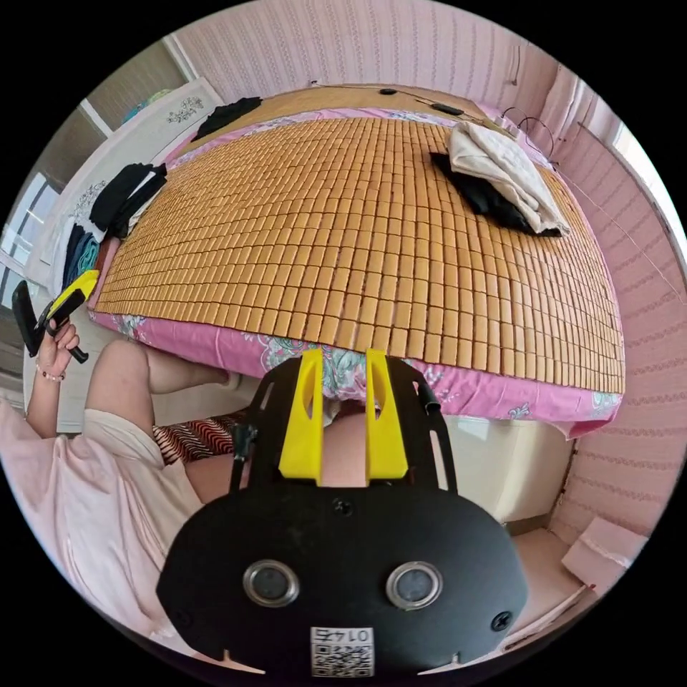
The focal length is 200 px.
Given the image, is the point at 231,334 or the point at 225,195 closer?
the point at 231,334

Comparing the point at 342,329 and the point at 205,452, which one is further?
the point at 205,452

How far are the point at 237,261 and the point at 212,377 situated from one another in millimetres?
569

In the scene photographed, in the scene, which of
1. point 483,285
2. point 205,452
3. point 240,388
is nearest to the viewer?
point 483,285

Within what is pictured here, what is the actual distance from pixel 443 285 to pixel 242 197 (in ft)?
1.532

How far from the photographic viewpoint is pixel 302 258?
0.942 ft

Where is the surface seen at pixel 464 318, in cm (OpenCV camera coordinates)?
(16.4, -4.3, 24.3)

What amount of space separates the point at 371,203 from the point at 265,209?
206 mm

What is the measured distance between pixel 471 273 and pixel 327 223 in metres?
0.244

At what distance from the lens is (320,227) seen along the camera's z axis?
0.975 ft

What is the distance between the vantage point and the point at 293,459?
2.42 inches

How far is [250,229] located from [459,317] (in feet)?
1.274

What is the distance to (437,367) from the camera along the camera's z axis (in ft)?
0.787

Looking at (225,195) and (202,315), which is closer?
(202,315)

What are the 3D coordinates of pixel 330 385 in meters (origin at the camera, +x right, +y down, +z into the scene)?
(-0.020, 0.049, 0.274)

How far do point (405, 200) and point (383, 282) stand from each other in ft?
0.601

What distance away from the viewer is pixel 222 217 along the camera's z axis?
33.3cm

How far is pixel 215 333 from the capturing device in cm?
28.4

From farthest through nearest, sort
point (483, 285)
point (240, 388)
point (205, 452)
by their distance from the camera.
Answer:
point (240, 388) → point (205, 452) → point (483, 285)

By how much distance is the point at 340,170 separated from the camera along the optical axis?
12.80 inches

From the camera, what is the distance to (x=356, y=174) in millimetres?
319

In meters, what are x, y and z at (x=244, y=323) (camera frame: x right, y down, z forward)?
(-0.150, -0.039, 0.276)

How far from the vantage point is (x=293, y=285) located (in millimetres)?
279
